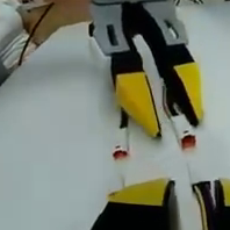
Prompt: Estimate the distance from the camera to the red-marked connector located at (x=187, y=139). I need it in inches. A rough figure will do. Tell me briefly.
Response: Its depth is about 7 inches.

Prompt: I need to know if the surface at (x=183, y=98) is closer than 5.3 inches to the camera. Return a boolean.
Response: false

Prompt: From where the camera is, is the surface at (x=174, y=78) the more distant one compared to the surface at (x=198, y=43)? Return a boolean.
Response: false

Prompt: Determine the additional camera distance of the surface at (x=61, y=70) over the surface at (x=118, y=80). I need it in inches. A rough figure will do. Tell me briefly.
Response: The gap is 6 inches.

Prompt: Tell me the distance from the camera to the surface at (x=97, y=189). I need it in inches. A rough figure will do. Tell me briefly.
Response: The depth is 6 inches.

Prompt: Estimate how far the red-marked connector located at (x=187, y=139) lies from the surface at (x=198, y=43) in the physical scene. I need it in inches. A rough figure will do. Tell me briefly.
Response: Somewhere around 8 inches.

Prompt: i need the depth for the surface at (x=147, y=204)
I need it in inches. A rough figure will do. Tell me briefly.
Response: The camera is 4 inches from the surface at (x=147, y=204).

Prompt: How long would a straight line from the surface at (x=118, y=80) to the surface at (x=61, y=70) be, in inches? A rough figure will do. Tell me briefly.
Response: 7 inches or so.

